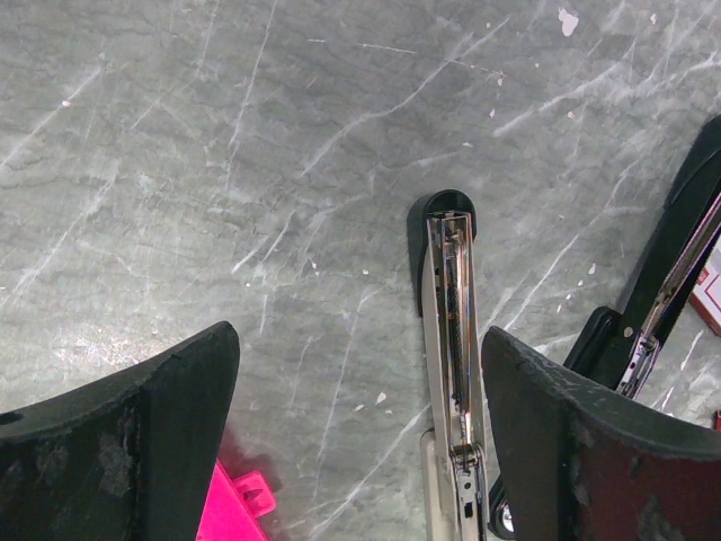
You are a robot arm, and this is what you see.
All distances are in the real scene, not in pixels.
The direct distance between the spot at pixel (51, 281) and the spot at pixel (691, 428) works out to 0.24m.
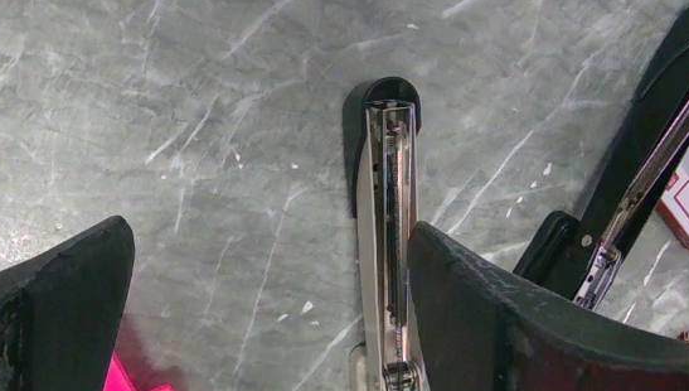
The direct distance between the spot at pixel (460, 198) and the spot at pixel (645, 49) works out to 0.13m.
